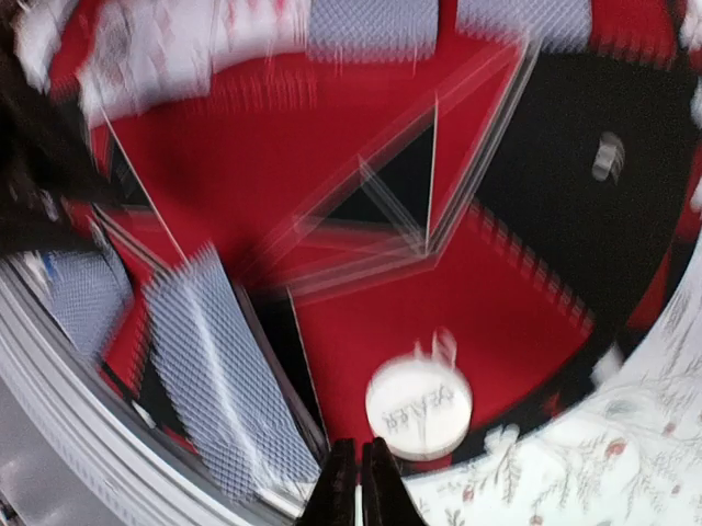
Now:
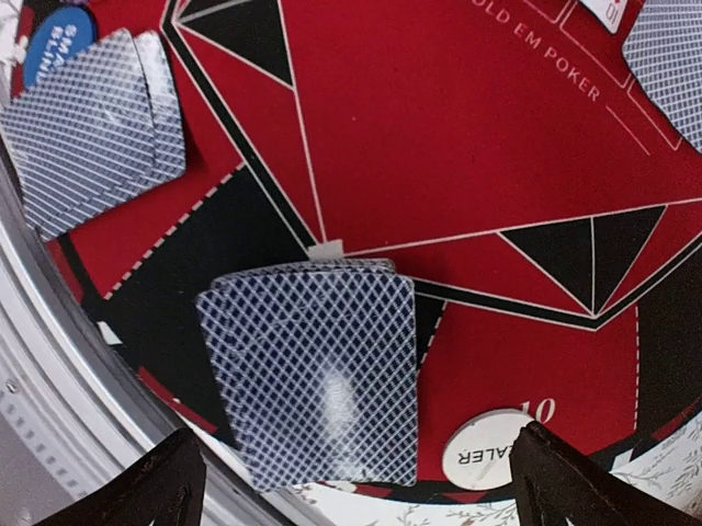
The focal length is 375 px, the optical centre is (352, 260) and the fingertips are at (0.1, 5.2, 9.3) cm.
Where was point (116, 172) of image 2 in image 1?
[105, 302]
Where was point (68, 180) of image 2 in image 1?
[86, 318]
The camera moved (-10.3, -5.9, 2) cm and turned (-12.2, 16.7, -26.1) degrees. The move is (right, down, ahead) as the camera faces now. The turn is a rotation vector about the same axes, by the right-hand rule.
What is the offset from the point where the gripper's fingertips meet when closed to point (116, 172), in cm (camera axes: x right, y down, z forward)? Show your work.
Match in image 1: (105, 302)
Lens distortion: too large to triangulate
Depth by eye: about 11.9 cm
Right of the camera: about -8.9 cm
Down from the camera: about -3.3 cm
Offset = (right, down, depth) - fingertips = (-8.9, -3.3, 11.9) - (0.1, 5.2, 9.3) = (-9.0, -8.5, 2.6) cm
Would the fingertips close on that exact spot? no
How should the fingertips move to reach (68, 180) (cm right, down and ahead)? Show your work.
Match in image 1: (86, 318)
Lens distortion: too large to triangulate
Depth by eye: about 12.0 cm
Right of the camera: about -11.6 cm
Down from the camera: about -3.3 cm
Offset = (right, down, depth) - fingertips = (-11.6, -3.3, 12.0) - (0.1, 5.2, 9.3) = (-11.7, -8.5, 2.7) cm
Would the fingertips close on that exact spot? no
